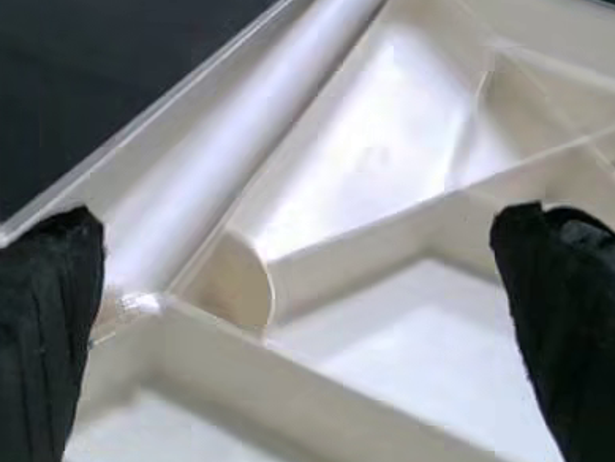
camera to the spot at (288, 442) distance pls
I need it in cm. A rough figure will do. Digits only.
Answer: 18
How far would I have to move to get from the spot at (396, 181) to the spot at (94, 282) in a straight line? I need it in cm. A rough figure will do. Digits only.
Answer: 20
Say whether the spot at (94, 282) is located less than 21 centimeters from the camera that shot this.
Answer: Yep
